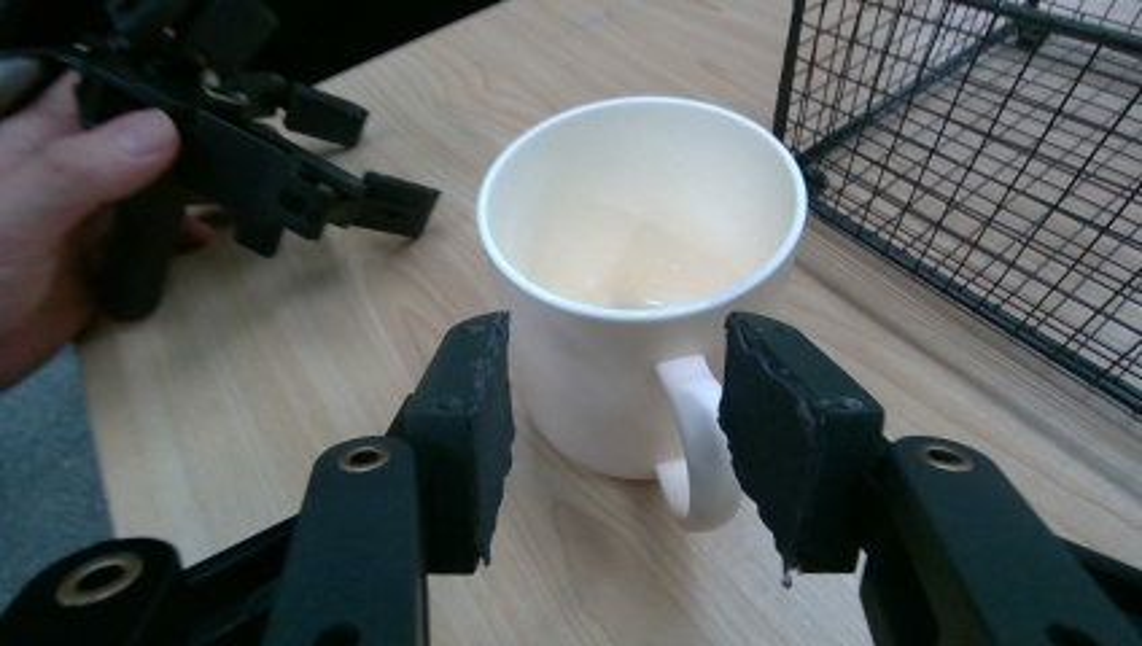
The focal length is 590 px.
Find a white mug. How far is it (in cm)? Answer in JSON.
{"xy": [639, 208], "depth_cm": 19.1}
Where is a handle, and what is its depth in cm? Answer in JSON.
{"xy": [698, 485], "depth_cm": 10.6}
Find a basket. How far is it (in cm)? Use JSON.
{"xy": [976, 103], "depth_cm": 28.7}
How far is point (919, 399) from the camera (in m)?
0.20
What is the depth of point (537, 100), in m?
0.34
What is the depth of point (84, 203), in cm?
19.8
